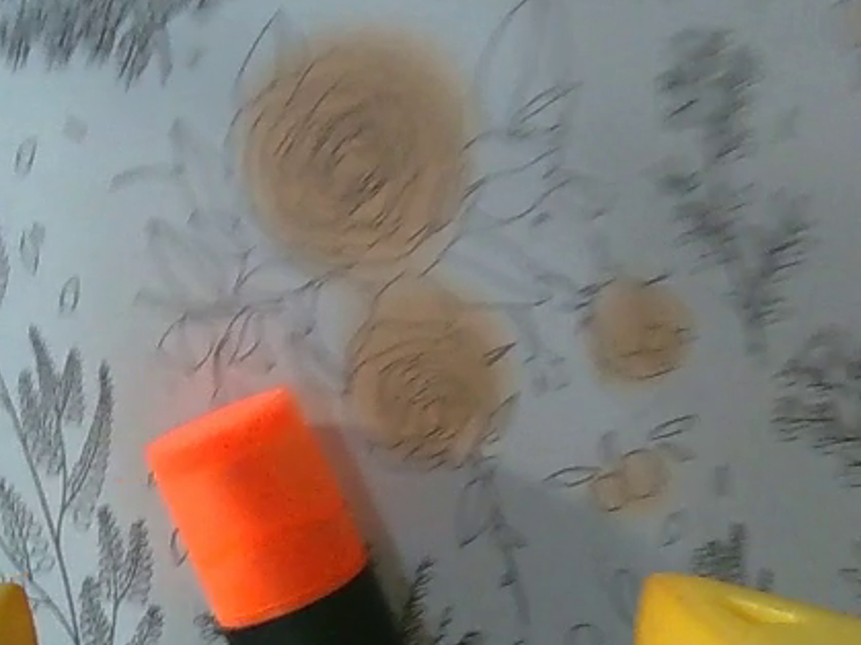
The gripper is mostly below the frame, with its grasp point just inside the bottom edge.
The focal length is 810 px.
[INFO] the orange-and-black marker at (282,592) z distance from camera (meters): 0.13
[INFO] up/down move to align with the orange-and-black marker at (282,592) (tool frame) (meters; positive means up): -0.02
